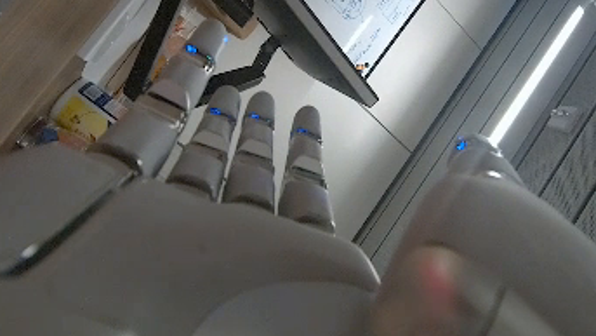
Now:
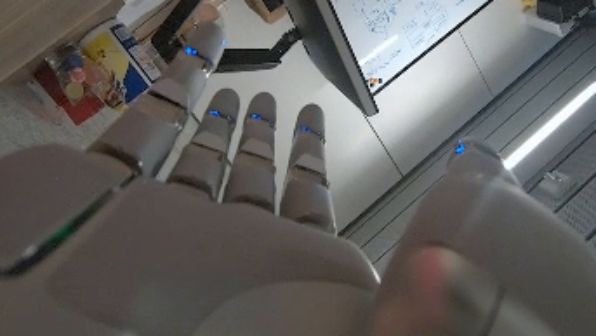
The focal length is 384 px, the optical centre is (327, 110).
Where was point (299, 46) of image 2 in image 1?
[280, 53]
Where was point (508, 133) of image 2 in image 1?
[505, 80]
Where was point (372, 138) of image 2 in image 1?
[373, 124]
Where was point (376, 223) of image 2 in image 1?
[396, 206]
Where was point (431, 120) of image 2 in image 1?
[426, 90]
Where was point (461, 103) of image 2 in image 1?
[451, 65]
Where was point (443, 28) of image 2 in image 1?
out of view
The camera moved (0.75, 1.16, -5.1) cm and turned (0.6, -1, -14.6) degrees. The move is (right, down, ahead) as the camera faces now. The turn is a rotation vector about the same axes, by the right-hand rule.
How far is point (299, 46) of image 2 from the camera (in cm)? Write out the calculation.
In image 1: (280, 53)
Lens distortion: small
Corrected for the turn = (280, 53) rotated by (-0.6, 1, 14.6) degrees = (302, 48)
Disparity in x = 302 - 299 = 3 px, too small to triangulate
Depth ≈ 242.7 cm
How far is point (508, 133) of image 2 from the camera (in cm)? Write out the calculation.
In image 1: (505, 80)
Lens distortion: small
Corrected for the turn = (505, 80) rotated by (-0.6, 1, 14.6) degrees = (514, 131)
Disparity in x = 514 - 508 = 6 px, too small to triangulate
Depth ≈ 242.7 cm
